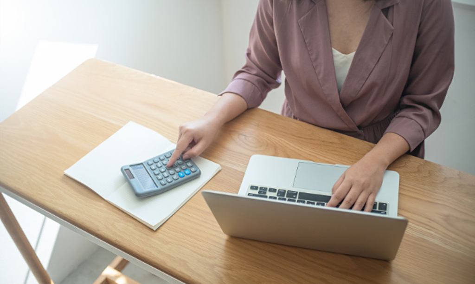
Query: Looking at this photo, is the silver laptop or the laptop keyboard farther from where the picture was taken?
Result: The laptop keyboard.
Query: Camera-to-blue calculator range?
Result: Approx. 93.7 centimeters.
Query: Is distance camera to the spot at (276, 132) smaller than 80 centimeters? Answer yes or no.
Result: No.
Query: Is it the case that the spot at (160, 194) lies farther from the camera than the spot at (72, 122)? Answer yes or no.
Result: No.
Query: Let me know whether the spot at (194, 166) is farther from the camera than 50 centimeters. Answer yes or no.
Result: Yes.
